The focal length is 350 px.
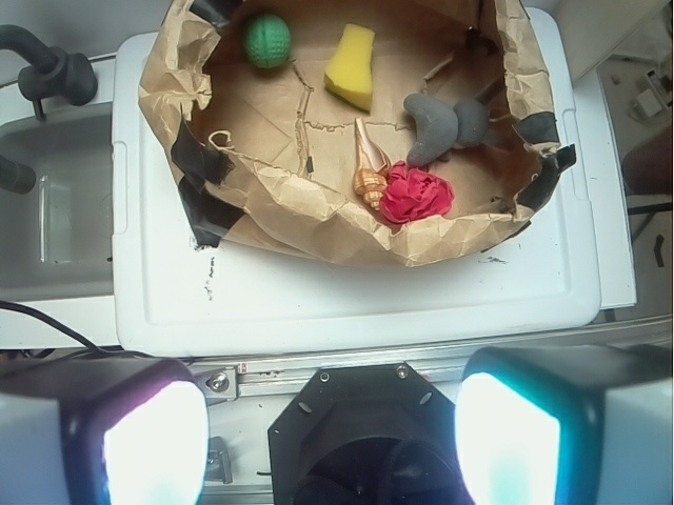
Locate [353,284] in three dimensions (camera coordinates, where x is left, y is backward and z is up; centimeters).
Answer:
(-2.7, -28.9, -2.2)

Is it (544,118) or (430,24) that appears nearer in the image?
(544,118)

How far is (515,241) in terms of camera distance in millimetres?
290

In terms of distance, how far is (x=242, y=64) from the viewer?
30.7cm

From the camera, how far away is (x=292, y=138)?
30.0 cm

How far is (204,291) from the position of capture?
0.959 ft

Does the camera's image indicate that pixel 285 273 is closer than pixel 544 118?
No

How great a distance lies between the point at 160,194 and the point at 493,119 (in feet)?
0.93

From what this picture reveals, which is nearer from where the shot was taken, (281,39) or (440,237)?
(440,237)

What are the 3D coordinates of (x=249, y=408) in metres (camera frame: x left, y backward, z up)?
(0.059, -0.286, -0.126)

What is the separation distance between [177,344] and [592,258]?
36.3cm

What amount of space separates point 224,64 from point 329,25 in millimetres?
99

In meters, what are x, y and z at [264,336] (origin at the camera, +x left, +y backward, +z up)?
(0.046, -0.288, -0.065)

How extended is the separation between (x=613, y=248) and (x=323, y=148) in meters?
0.27

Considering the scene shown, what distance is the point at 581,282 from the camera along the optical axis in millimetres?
284

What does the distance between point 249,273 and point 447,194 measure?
17.1 centimetres

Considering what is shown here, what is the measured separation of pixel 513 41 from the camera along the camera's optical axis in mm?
193

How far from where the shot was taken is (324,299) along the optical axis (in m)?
0.29

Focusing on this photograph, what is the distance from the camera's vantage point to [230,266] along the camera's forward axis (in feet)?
0.96

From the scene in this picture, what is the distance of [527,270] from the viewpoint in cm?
28.7
